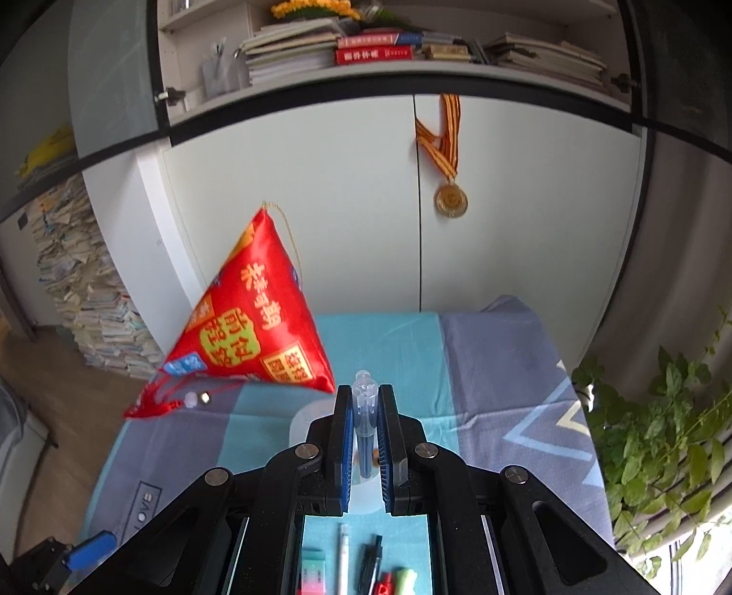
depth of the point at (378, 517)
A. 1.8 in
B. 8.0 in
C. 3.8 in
B
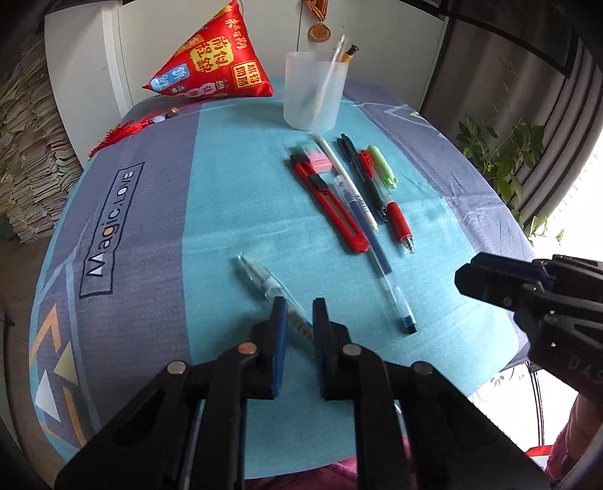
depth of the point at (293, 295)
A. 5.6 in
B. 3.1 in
A
